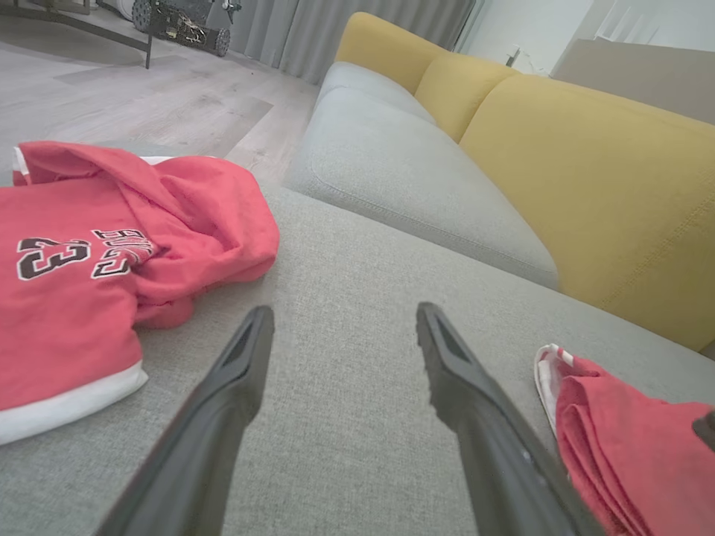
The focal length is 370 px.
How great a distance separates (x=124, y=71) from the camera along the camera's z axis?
1684mm

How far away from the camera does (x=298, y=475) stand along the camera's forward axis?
169 mm

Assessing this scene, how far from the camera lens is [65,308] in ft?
0.511

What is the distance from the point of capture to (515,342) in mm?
327

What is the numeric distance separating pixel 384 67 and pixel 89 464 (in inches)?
114.20

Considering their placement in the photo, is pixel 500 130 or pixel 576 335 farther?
pixel 500 130

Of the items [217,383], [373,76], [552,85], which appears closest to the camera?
[217,383]

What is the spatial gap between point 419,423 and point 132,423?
15.5 centimetres

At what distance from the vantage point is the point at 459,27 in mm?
3235

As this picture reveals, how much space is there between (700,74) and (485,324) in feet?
3.967

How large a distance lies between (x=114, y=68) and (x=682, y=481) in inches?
88.25

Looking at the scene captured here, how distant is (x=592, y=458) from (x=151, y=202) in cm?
31.7

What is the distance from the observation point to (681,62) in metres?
1.070

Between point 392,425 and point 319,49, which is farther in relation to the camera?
point 319,49

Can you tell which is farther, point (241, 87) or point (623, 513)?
point (241, 87)

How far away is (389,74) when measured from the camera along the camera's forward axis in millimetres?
2623

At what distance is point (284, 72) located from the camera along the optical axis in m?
3.356

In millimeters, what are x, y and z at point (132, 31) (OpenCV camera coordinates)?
(-1531, -1619, 2424)

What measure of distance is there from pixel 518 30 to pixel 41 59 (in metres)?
2.396

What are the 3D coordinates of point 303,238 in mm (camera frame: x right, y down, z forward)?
(-50, -27, 339)

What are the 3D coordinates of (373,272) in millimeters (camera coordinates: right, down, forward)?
(14, 5, 333)

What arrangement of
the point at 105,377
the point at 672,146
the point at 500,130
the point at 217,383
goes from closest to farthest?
the point at 217,383 → the point at 105,377 → the point at 672,146 → the point at 500,130

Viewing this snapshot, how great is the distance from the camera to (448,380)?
0.262 feet
